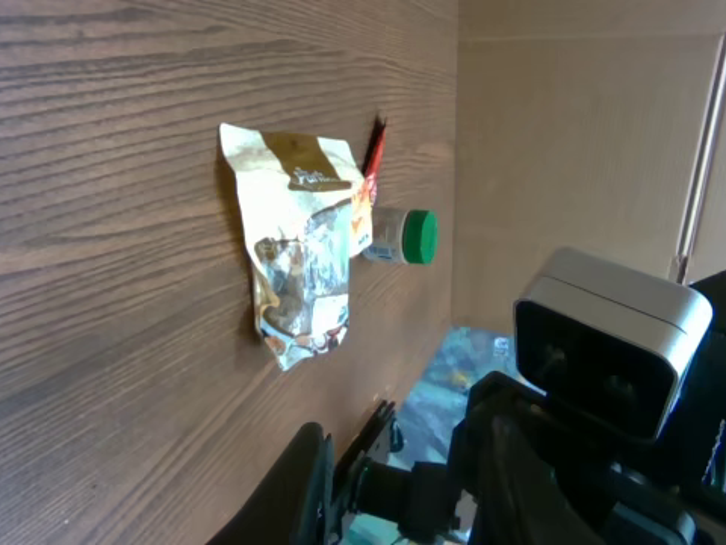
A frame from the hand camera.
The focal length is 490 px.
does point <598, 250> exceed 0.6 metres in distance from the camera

Yes.

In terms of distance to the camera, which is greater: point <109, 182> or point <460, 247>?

Point <460, 247>.

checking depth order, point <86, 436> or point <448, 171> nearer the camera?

Point <86, 436>.

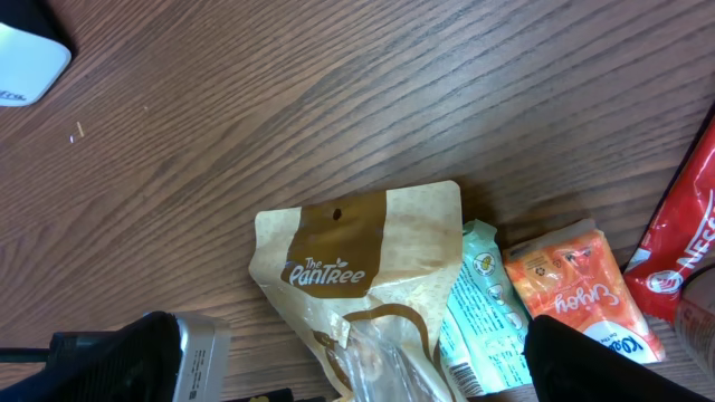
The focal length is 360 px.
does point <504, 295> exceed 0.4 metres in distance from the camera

No.

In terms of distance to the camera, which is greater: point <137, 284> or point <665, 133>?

Point <137, 284>.

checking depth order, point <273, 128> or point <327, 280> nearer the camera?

Point <327, 280>.

